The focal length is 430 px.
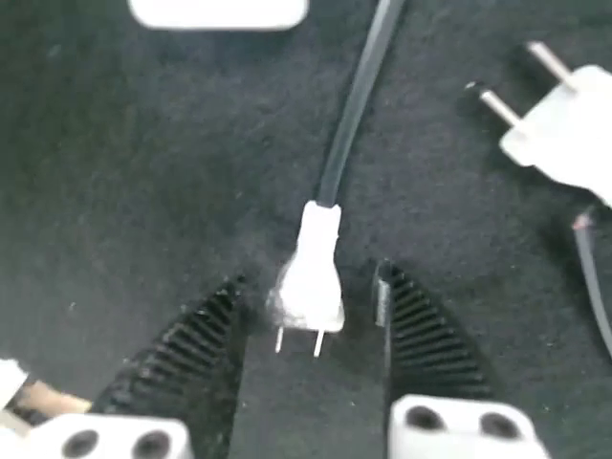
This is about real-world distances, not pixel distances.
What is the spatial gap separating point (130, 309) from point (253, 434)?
0.072 meters

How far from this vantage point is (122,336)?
15.4cm

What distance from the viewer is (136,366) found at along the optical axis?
0.091 meters

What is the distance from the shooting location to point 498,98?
0.103 m

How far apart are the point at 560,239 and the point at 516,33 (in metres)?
0.057

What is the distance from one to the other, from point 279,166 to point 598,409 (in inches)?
5.48

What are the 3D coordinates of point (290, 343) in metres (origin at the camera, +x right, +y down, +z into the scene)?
(-0.004, 0.041, 0.148)

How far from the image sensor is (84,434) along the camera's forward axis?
0.244 feet

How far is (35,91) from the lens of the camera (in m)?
0.113

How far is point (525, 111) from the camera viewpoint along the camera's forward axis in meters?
0.104

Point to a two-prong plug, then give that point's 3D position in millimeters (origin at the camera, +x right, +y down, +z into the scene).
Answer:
[311, 283], at (3, 17, 125)

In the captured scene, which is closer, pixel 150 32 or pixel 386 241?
pixel 150 32

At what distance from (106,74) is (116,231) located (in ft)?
0.154

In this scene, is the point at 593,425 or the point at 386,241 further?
the point at 593,425

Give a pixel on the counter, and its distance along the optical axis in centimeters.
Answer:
(115, 143), 11.8 centimeters

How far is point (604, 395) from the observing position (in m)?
0.146

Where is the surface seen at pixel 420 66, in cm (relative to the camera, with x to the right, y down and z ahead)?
(2.8, -3.6, 10.1)

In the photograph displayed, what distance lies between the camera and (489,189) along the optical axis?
11.4 cm

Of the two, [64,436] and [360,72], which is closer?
[64,436]
